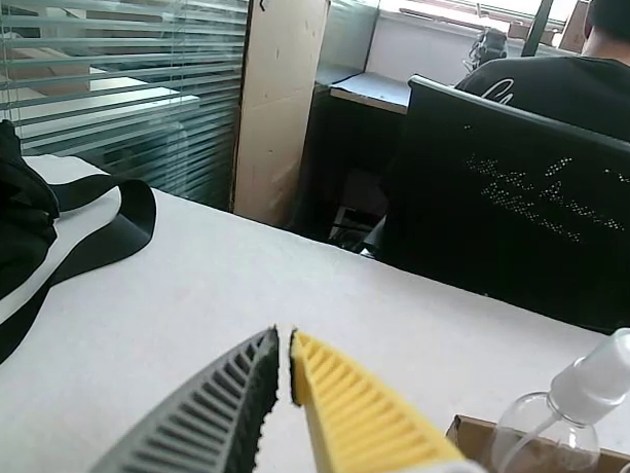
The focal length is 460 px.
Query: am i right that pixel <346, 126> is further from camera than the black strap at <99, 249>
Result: yes
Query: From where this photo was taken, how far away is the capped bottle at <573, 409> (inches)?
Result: 7.8 inches
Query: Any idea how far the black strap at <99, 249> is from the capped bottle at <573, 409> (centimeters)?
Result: 40.4 centimeters
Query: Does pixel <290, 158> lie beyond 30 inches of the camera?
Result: yes
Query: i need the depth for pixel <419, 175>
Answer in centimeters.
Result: 63.4 centimeters
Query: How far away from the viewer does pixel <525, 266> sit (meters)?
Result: 0.622 meters
